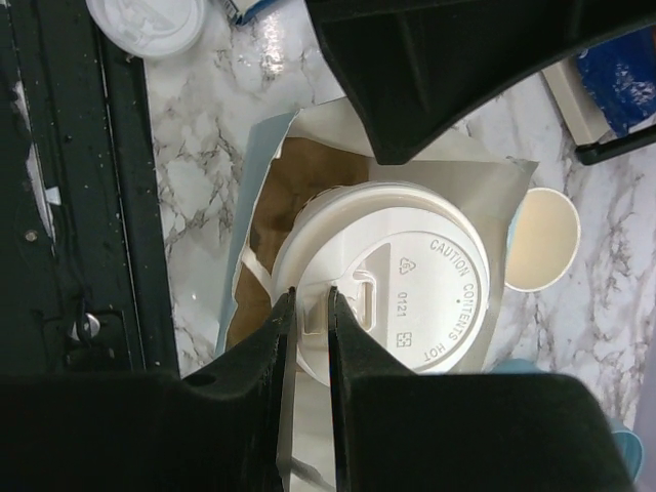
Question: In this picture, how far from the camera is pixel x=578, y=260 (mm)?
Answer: Around 558 mm

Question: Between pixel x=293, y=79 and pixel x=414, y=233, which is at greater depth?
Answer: Pixel x=293, y=79

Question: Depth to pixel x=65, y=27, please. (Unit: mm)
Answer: Around 340 mm

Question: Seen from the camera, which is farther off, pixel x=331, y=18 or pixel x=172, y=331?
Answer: Pixel x=172, y=331

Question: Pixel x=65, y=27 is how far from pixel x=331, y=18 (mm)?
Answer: Around 355 mm

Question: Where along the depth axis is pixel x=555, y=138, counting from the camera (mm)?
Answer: Around 499 mm

